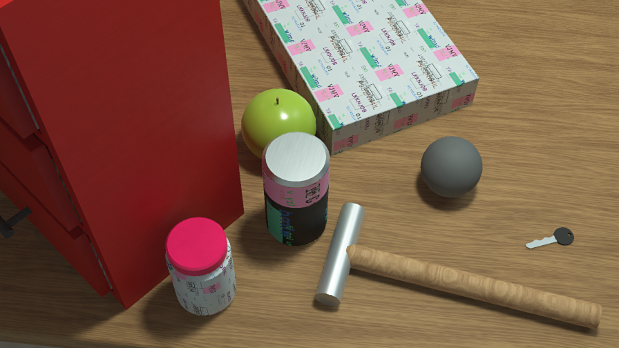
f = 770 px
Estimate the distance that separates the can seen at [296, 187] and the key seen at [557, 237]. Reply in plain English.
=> About 11.9 in apart.
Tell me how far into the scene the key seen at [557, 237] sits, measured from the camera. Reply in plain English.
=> 32.8 in or so.
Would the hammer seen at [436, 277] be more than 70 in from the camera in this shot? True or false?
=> False
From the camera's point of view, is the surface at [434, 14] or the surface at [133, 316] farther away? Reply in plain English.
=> That's the surface at [434, 14].
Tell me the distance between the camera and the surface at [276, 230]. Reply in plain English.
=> Around 31.8 in.
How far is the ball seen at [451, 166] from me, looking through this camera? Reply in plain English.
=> Its depth is about 32.0 in.
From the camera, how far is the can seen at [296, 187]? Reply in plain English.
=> About 28.7 in from the camera.
